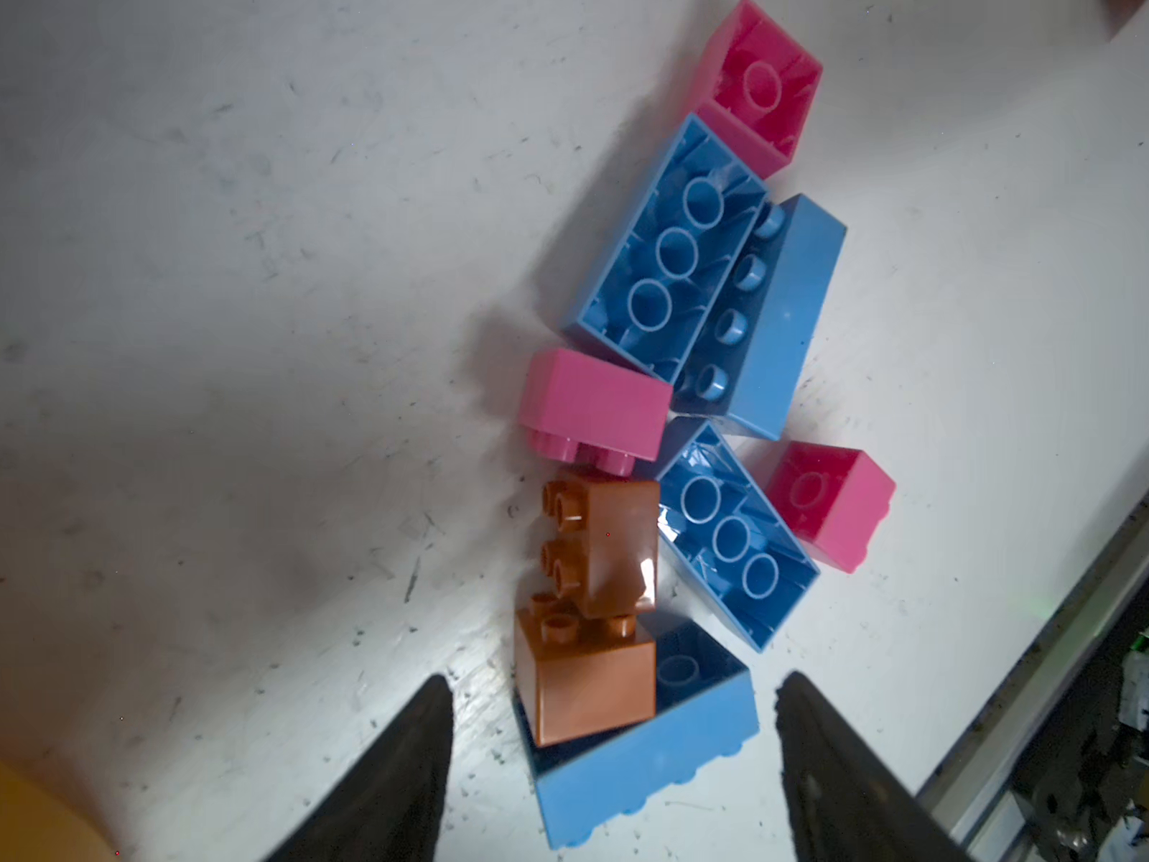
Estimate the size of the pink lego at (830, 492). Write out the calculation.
Real span ≈ 3.2 cm
Endpoints: (804, 543), (854, 449)
Span in the image = √((854 - 804)² + (543 - 449)²) = 106 px
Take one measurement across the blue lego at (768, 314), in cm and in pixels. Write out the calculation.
Real span ≈ 2.9 cm
Endpoints: (718, 298), (813, 330)
Span in the image = √((813 - 718)² + (330 - 298)²) = 100 px
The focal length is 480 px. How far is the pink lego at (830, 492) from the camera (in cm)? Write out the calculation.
Distance = focal length × real span / span in the image = 480 × 3.2 / 106 = 14.5 cm
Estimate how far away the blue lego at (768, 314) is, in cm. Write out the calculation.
Distance = focal length × real span / span in the image = 480 × 2.9 / 100 = 13.9 cm
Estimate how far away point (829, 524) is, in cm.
14.6
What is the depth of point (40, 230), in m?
0.10
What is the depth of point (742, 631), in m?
0.14
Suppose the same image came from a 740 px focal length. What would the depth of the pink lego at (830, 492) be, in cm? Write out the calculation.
Distance = focal length × real span / span in the image = 740 × 3.2 / 106 = 22.3 cm
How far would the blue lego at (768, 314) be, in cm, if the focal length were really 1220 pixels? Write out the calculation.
Distance = focal length × real span / span in the image = 1220 × 2.9 / 100 = 35.4 cm
